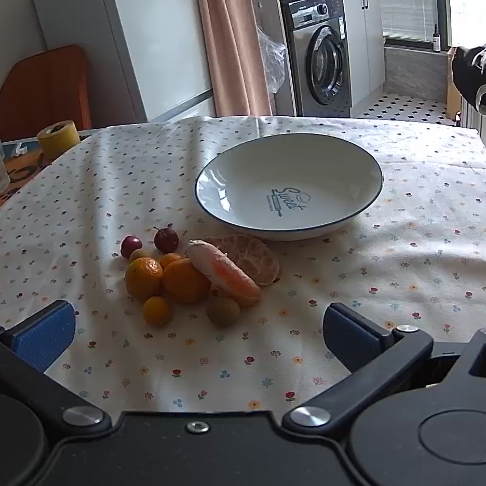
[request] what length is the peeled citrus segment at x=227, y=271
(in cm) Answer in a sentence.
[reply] Physically, the peeled citrus segment at x=227, y=271 is about 7.5 cm in length.
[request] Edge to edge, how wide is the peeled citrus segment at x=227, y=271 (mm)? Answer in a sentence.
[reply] The true width of the peeled citrus segment at x=227, y=271 is 26 mm.
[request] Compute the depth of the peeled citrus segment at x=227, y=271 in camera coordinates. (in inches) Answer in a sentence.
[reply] Along the camera's viewing axis, the peeled citrus segment at x=227, y=271 is 12.0 in out.
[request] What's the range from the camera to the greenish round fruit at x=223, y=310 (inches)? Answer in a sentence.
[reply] The depth of the greenish round fruit at x=223, y=310 is 11.9 in.
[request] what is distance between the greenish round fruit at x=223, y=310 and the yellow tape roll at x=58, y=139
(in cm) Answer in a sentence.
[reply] As the crow flies, the greenish round fruit at x=223, y=310 to the yellow tape roll at x=58, y=139 is 53.6 cm.
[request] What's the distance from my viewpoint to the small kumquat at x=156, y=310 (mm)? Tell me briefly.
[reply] The depth of the small kumquat at x=156, y=310 is 317 mm.
